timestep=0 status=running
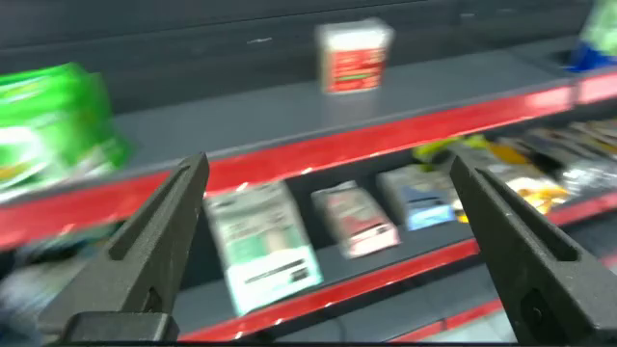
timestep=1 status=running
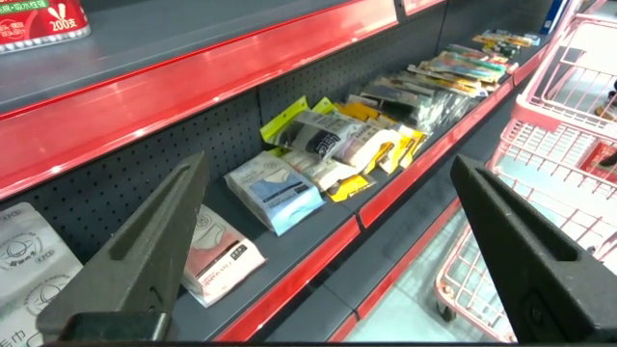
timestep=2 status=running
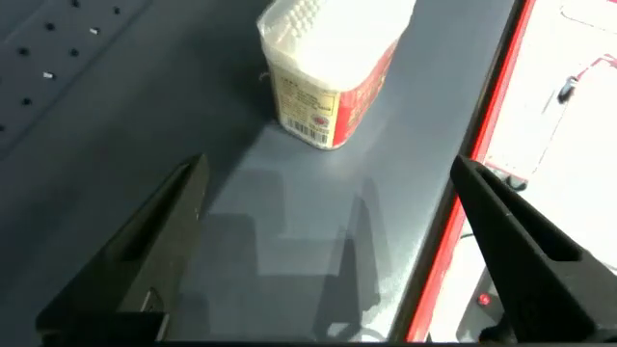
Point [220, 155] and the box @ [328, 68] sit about 108 millimetres from each other.
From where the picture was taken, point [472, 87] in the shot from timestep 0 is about 460 millimetres away.
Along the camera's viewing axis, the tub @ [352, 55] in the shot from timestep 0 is 429 millimetres out.
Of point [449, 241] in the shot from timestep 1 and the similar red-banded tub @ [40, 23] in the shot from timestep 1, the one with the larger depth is point [449, 241] in the shot from timestep 1.
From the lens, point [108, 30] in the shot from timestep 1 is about 258 millimetres away.
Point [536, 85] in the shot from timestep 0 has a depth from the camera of 460 millimetres.
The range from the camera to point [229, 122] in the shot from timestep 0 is 423 millimetres.
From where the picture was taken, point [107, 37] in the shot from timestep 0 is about 525 millimetres away.
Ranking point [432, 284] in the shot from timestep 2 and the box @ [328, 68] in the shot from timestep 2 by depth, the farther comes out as point [432, 284] in the shot from timestep 2.
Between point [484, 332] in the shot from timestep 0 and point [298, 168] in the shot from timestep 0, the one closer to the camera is point [298, 168] in the shot from timestep 0.
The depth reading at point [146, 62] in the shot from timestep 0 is 565 millimetres.
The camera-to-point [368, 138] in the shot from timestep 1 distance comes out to 704 millimetres.
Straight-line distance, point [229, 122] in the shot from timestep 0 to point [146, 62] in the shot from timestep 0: 270 millimetres.
